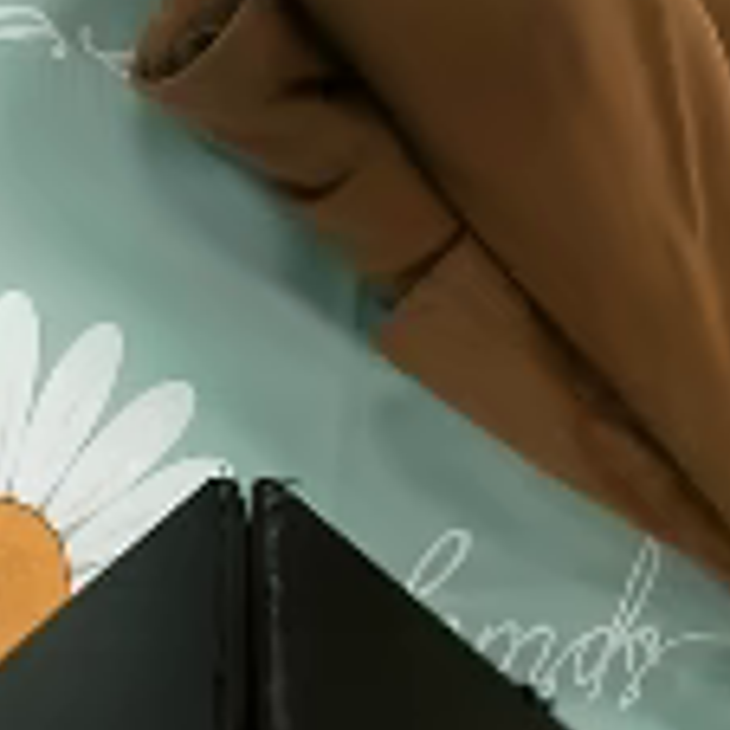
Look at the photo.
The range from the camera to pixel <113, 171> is thirty-two centimetres.
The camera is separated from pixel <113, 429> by thirty-two centimetres.
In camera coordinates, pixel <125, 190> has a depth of thirty-two centimetres.
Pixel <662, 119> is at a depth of thirty-four centimetres.
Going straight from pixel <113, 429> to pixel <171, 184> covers five centimetres.
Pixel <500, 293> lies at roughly thirty-six centimetres from the camera.
